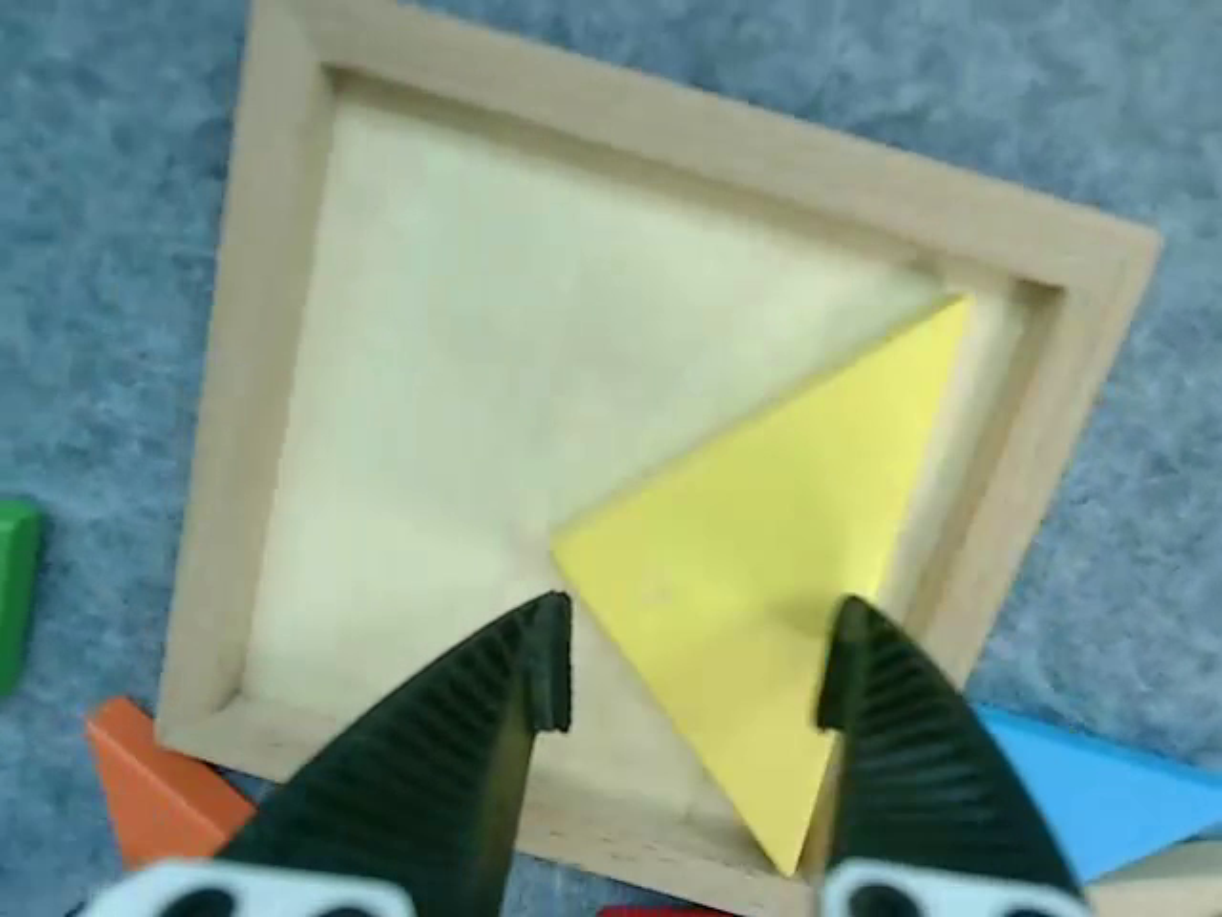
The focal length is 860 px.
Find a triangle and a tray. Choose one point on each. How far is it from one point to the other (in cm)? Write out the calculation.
Triangle: pixel (764, 554), depth: about 13.1 cm
Tray: pixel (245, 383), depth: about 12.8 cm
Difference across the image: about 8.2 cm
Depth difference = 13.1 - 12.8 = 0.3 cm
Distance = sqrt(difference across the image^2 + depth difference^2) = sqrt(8.2^2 + 0.3^2) = 8.2 cm
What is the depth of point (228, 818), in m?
0.150
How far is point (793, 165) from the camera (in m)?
0.114
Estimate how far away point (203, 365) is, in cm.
13.6
